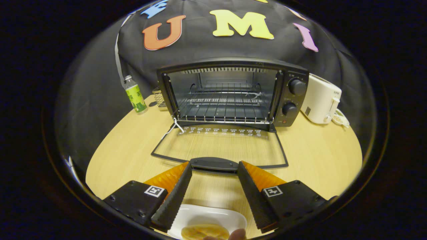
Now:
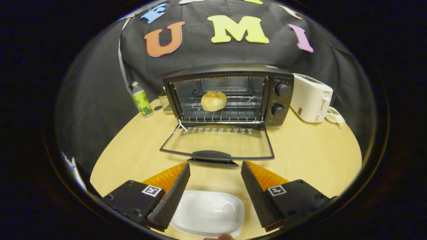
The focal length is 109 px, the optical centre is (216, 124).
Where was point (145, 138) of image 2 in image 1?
[137, 138]
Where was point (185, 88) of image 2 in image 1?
[183, 82]
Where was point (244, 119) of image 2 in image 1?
[252, 119]
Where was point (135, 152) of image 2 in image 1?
[127, 154]
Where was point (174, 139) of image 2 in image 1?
[169, 140]
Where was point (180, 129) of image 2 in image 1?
[176, 129]
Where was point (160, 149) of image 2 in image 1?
[152, 153]
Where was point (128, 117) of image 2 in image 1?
[121, 114]
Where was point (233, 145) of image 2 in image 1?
[237, 148]
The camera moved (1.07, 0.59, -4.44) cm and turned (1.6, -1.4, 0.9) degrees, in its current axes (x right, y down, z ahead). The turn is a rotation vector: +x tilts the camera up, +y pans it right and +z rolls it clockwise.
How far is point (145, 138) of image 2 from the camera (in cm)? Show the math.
Same point in image 1: (137, 138)
Lens distortion: too large to triangulate
Estimated depth: about 32.6 cm
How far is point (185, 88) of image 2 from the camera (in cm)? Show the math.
Same point in image 1: (183, 82)
Lens distortion: too large to triangulate
Estimated depth: about 33.5 cm
